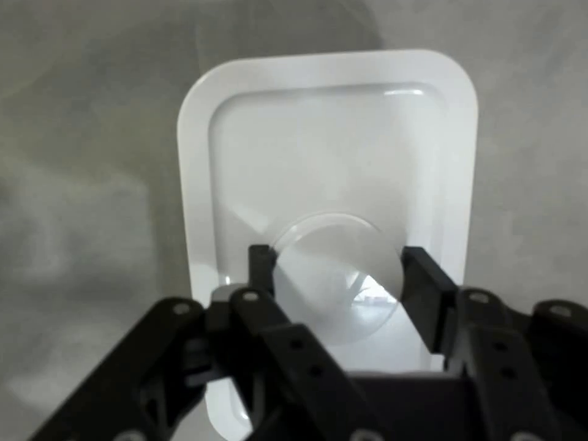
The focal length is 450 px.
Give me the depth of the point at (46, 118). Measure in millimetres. 175 mm.
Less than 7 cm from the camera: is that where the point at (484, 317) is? No.
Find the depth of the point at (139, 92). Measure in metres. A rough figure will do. 0.18 m.
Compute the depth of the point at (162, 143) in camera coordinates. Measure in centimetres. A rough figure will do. 19 cm.
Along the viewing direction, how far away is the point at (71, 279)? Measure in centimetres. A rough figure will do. 20 cm.
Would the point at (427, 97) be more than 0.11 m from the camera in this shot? Yes.
